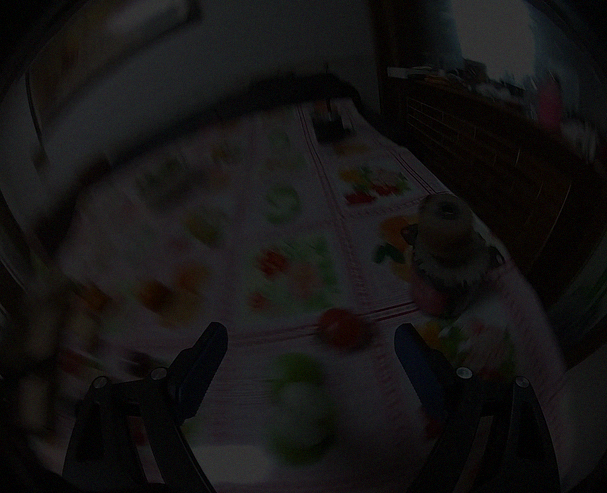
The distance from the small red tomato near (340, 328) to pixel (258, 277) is 4.0 inches.
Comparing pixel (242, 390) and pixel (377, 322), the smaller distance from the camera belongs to pixel (242, 390).
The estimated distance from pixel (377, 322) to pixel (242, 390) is 4.5 inches.
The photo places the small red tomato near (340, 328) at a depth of 5.9 inches.
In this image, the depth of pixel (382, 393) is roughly 5.2 inches.
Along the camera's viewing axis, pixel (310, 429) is 4.8 inches out.
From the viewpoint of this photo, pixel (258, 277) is 8.7 inches away.
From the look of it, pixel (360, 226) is 9.5 inches from the camera.
